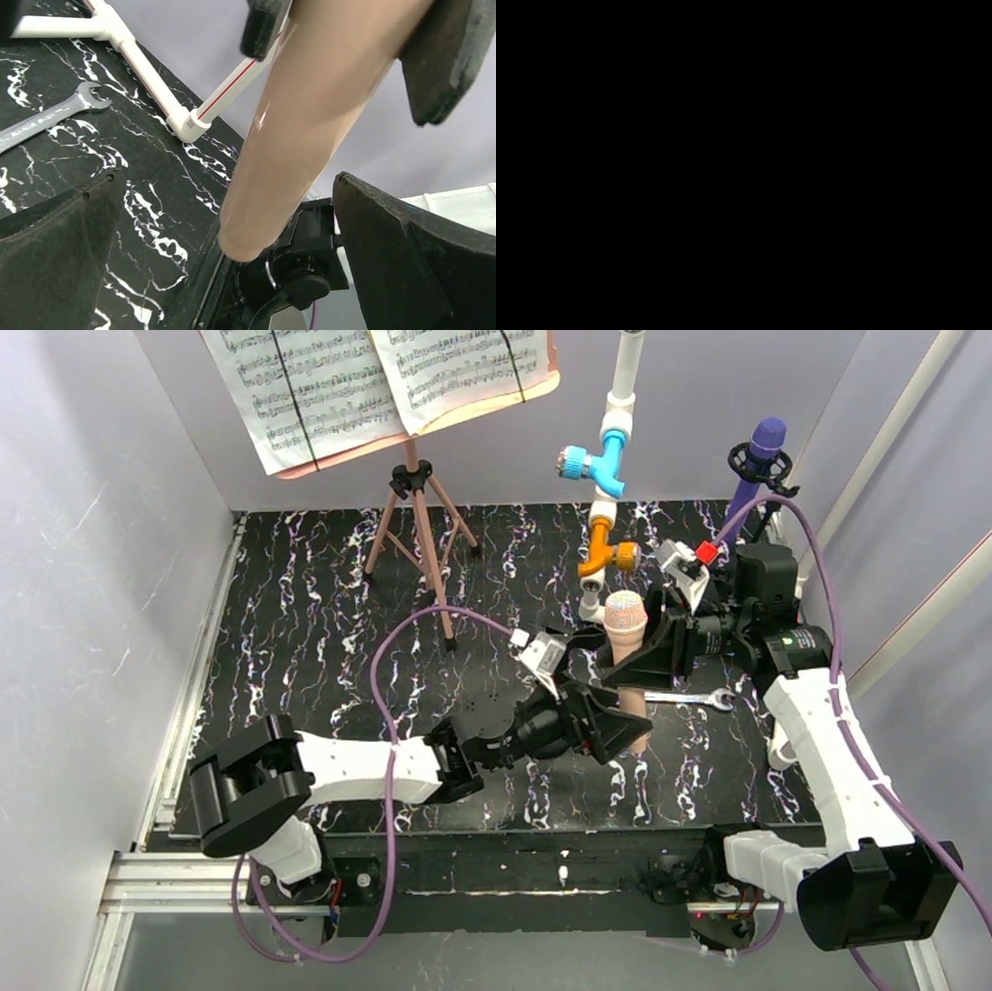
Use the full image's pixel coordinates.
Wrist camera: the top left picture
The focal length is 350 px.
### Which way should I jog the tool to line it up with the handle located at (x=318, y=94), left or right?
right

